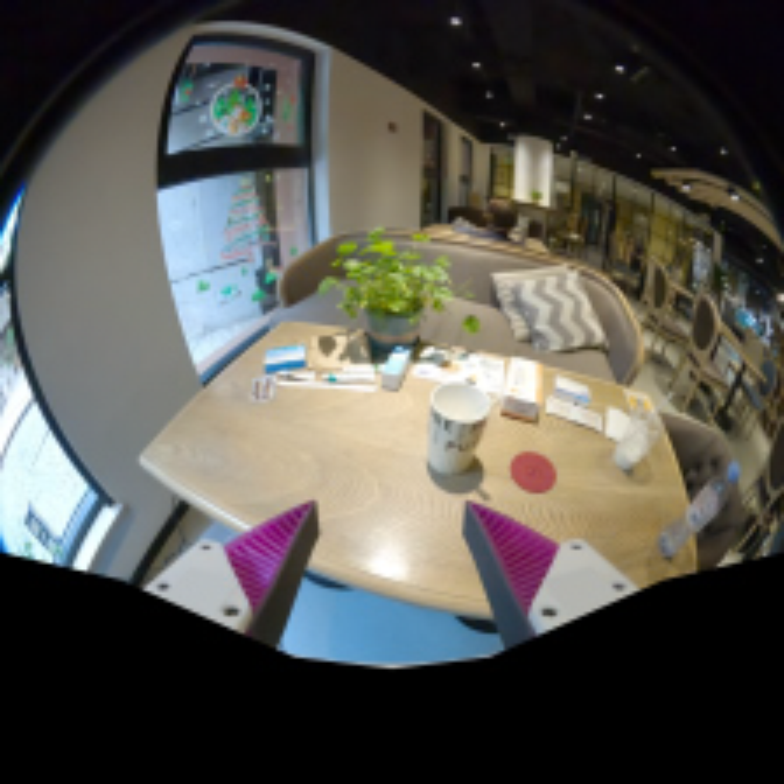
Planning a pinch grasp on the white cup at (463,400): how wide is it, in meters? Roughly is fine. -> About 0.07 m.
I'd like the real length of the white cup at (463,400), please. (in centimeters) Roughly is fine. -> 14 cm, roughly.
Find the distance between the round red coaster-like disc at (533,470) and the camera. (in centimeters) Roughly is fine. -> The depth is 48 cm.
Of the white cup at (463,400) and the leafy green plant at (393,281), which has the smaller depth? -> The white cup is nearer the lens.
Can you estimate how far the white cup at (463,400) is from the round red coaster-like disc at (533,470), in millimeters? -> It's about 183 mm.
